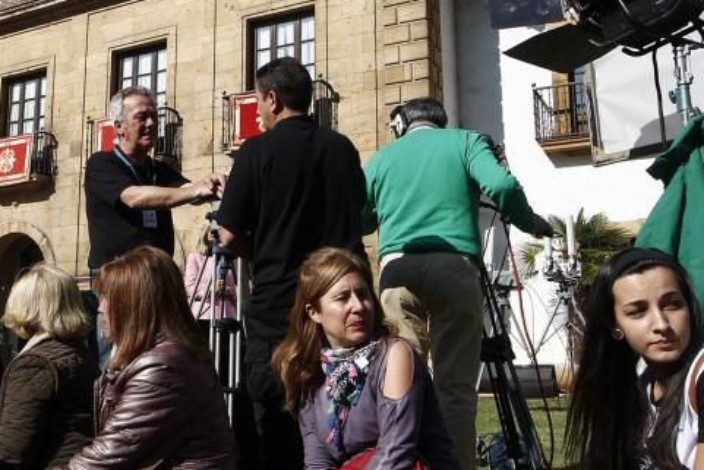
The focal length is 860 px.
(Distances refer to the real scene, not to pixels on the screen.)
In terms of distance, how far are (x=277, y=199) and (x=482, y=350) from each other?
155 cm

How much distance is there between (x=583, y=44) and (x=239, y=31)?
9.52 m

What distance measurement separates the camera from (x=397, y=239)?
4.26 m

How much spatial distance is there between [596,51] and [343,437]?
3.97m

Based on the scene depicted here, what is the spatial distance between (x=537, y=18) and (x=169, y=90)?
9.90 m

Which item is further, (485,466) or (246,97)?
(246,97)

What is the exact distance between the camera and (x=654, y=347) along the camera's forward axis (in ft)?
8.21

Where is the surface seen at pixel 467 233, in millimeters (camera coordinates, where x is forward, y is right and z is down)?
(4155, 519, -9)

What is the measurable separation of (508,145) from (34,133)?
960cm

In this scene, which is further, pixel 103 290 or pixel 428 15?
pixel 428 15

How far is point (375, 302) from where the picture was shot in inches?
120

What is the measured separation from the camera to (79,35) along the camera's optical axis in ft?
58.3

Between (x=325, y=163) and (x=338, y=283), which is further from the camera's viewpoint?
(x=325, y=163)

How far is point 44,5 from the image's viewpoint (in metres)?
18.0

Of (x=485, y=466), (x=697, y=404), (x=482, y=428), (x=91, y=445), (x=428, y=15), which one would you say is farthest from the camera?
(x=428, y=15)

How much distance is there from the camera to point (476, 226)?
14.2 feet

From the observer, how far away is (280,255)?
3.65 meters

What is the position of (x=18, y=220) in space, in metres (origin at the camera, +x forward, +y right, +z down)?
(17.55, -7.09, -0.31)

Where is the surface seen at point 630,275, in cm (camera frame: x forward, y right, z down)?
(256, 75, 11)

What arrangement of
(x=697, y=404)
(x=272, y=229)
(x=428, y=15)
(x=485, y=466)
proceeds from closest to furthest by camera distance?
1. (x=697, y=404)
2. (x=272, y=229)
3. (x=485, y=466)
4. (x=428, y=15)

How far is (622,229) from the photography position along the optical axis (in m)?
14.0

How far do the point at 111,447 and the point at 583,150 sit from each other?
12.6 metres

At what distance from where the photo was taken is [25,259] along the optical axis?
18516 millimetres
